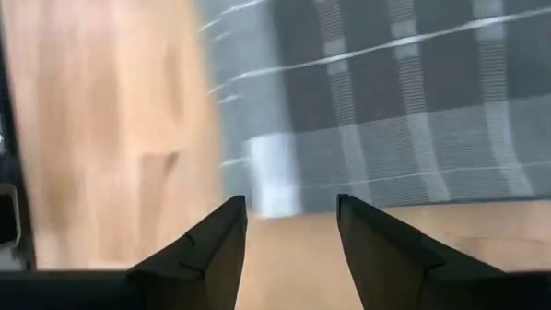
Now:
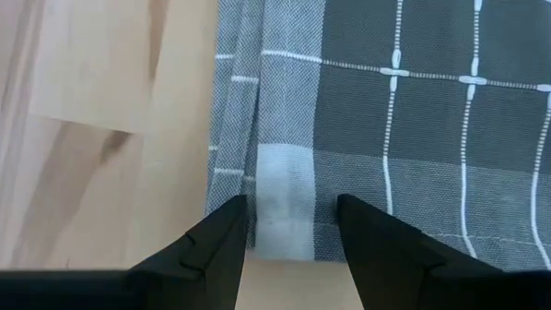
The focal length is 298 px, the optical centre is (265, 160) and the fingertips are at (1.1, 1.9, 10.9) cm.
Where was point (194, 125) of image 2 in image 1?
[211, 137]
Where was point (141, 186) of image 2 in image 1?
[190, 188]
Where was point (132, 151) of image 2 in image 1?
[180, 164]
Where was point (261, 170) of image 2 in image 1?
[253, 159]
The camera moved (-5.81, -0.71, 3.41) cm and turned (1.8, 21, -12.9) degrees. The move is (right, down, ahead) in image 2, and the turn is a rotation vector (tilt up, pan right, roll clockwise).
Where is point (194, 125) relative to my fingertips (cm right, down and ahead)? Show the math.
In image 1: (211, 137)
Lens distortion: small
Without the rotation = (211, 137) rotated by (-1.8, -21, 12.9) degrees = (92, 117)
Disparity in x = 92 - 194 = -102 px
Pixels from centre = 92 - 265 = -173 px
Depth = (focal length · move right - pixels from centre · move ahead) / disparity = (298 · (-5.81) - (-173) · 3.41) / (-102) = (-1731.38 - (-589.93)) / (-102) = -1141.45 / (-102) = 11.2 cm
Right of the camera = (x - centre x) · depth / focal length = (194 - 265) · 11.2 / 298 = -2.7 cm
Down from the camera = (y - centre y) · depth / focal length = (125 - 160) · 11.2 / 298 = -1.3 cm
From the fingertips = (right, down, depth) - fingertips = (-2.7, -1.3, 11.2) - (1.1, 1.9, 10.9) = (-3.8, -3.2, 0.3) cm
Between the fingers? no
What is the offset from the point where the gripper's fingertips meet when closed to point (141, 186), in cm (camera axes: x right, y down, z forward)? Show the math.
In image 1: (190, 188)
Lens distortion: small
Without the rotation = (190, 188) rotated by (-1.8, -21, 12.9) degrees = (49, 169)
Disparity in x = 49 - 141 = -92 px
Pixels from centre = 49 - 265 = -216 px
Depth = (focal length · move right - pixels from centre · move ahead) / disparity = (298 · (-5.81) - (-216) · 3.41) / (-92) = (-1731.38 - (-736.56)) / (-92) = -994.82 / (-92) = 10.8 cm
Right of the camera = (x - centre x) · depth / focal length = (141 - 265) · 10.8 / 298 = -4.5 cm
Down from the camera = (y - centre y) · depth / focal length = (186 - 160) · 10.8 / 298 = 0.9 cm
From the fingertips = (right, down, depth) - fingertips = (-4.5, 0.9, 10.8) - (1.1, 1.9, 10.9) = (-5.6, -1.0, -0.1) cm
Between the fingers? no
